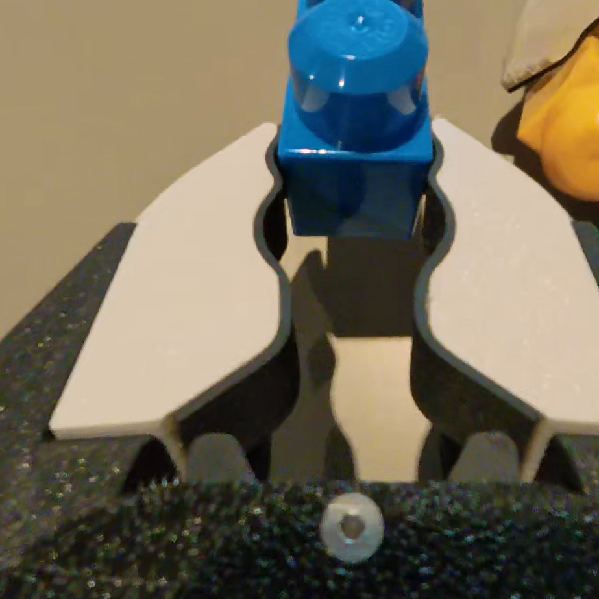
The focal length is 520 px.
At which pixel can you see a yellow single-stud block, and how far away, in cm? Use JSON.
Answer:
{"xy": [598, 132], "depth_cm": 11.6}

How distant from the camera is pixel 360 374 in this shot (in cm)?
18.2

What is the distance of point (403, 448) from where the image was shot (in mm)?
175

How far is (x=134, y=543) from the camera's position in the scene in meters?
0.058

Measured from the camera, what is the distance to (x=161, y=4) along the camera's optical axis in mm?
240

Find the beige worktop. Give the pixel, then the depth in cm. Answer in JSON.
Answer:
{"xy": [112, 64], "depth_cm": 23.6}

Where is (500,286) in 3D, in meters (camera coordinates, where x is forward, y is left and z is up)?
(0.081, -0.032, 0.003)

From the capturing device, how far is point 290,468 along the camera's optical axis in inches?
7.15

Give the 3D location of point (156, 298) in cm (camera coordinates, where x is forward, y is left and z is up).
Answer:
(8.4, 2.1, 0.2)

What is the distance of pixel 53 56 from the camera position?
0.802 feet

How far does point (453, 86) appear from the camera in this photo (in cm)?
19.7

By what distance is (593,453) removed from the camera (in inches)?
2.49

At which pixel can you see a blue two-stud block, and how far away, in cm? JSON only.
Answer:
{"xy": [352, 91], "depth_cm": 8.6}
